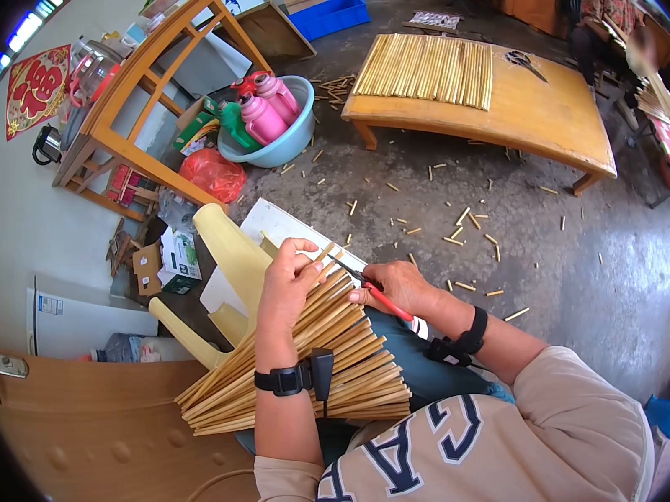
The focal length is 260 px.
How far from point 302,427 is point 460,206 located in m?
0.805

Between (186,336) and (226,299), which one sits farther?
(226,299)

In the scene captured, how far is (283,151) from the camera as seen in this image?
0.962m

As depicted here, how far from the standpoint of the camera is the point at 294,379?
0.277m

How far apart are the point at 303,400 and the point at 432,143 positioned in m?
0.957

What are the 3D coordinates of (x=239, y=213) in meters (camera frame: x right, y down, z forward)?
(-0.435, -0.170, 1.105)

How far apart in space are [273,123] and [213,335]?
0.905 m

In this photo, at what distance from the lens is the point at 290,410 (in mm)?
263

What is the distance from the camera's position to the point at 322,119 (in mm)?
1081

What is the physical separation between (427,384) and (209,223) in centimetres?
47.1

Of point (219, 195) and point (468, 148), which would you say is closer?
point (468, 148)

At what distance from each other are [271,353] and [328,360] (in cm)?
7.4

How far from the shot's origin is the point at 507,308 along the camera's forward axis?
2.191 ft

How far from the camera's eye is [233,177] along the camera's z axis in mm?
1041

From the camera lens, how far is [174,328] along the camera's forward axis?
0.440 metres

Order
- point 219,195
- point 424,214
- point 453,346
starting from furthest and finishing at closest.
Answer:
point 219,195, point 424,214, point 453,346

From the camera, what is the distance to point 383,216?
2.904 ft

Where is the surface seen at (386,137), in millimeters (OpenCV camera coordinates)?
(208, -464, 962)

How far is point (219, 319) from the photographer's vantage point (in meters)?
0.692

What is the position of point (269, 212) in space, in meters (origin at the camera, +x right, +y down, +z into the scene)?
(-0.198, -0.115, 0.755)

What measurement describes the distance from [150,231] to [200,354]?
135.8cm

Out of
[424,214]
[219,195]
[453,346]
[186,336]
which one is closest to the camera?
[453,346]

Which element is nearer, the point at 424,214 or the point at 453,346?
the point at 453,346
